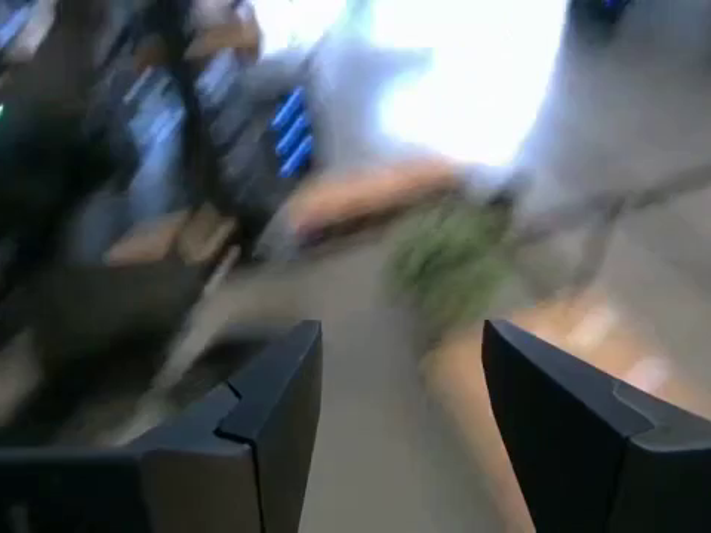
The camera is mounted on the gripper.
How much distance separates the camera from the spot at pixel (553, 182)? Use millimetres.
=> Approx. 1735 millimetres
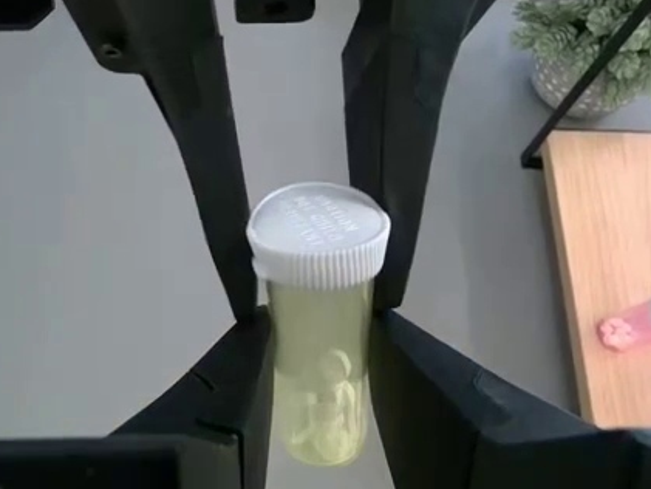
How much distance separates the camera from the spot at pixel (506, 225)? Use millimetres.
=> Approx. 415 millimetres
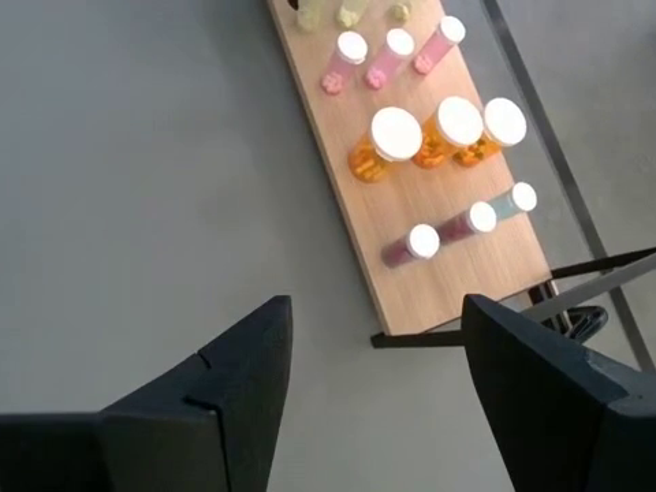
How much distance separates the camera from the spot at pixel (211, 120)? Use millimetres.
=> Approx. 428 millimetres
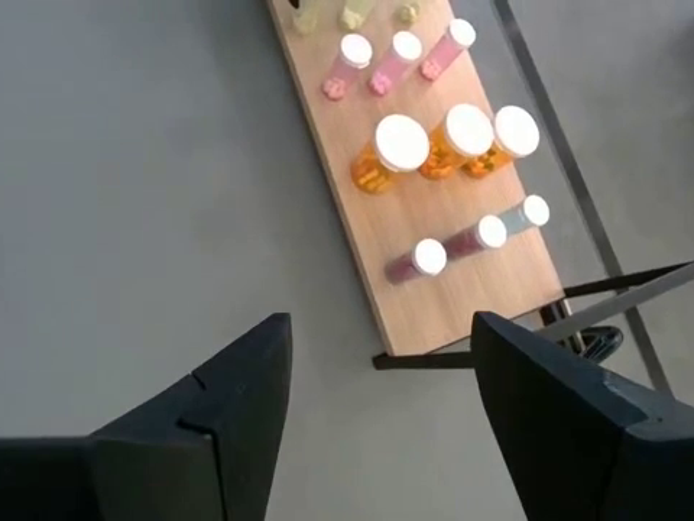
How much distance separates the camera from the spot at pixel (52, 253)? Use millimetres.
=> Approx. 356 millimetres
